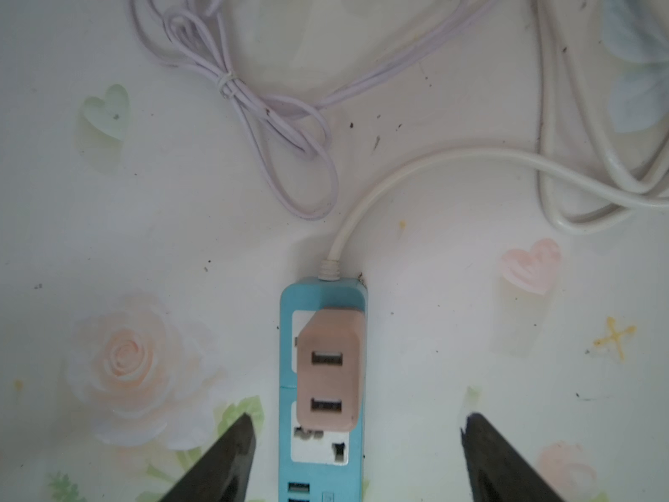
1. Which direction, left or right, aligns the end effector with the pink USB adapter?
left
2. Range to the pink USB adapter? Roughly is fine.
5in
